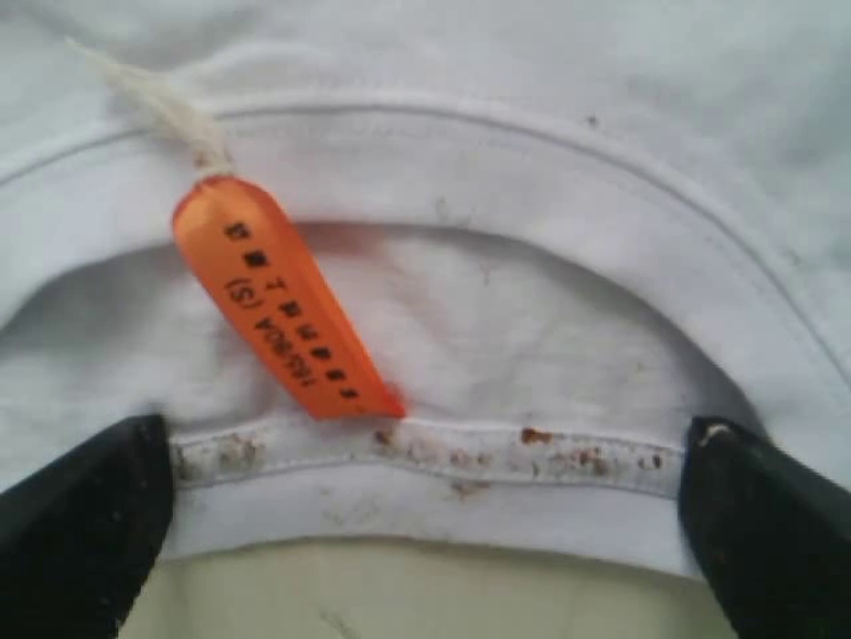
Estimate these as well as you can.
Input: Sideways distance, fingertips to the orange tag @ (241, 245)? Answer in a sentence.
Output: In the left-right direction, the orange tag @ (241, 245) is displaced from the claw by 2.9 centimetres to the left.
